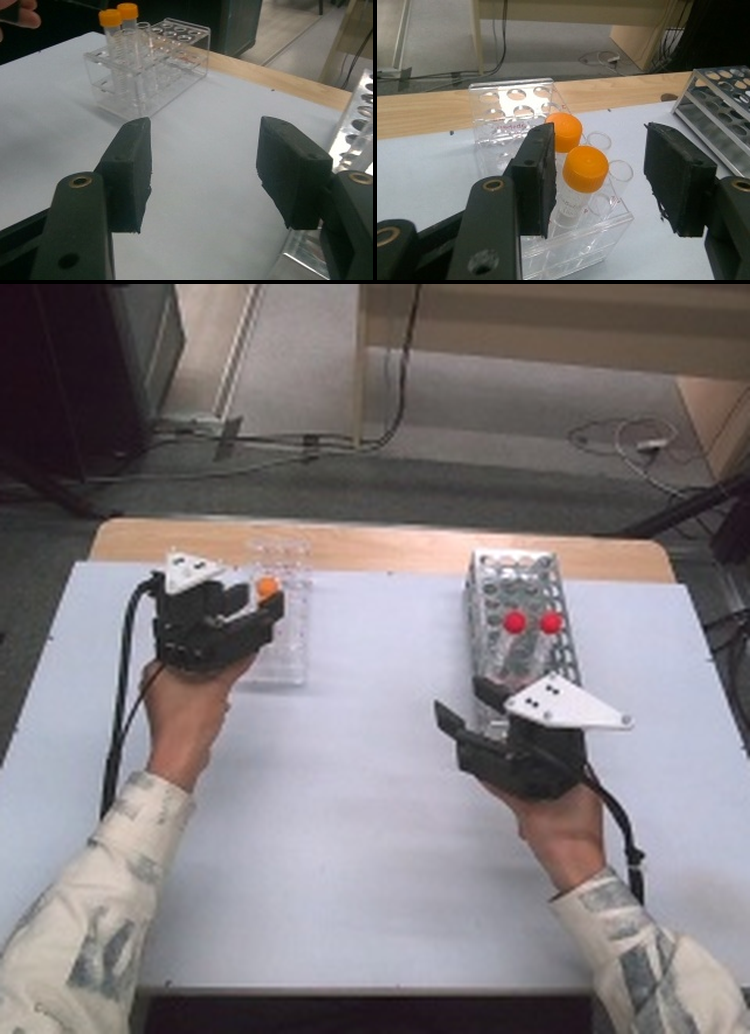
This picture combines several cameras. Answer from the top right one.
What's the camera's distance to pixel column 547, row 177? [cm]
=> That's 8.6 centimetres.
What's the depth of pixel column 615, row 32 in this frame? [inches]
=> Its depth is about 85.1 inches.
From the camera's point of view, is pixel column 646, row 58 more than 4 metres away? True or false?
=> false
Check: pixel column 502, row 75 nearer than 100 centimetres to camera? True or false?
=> false
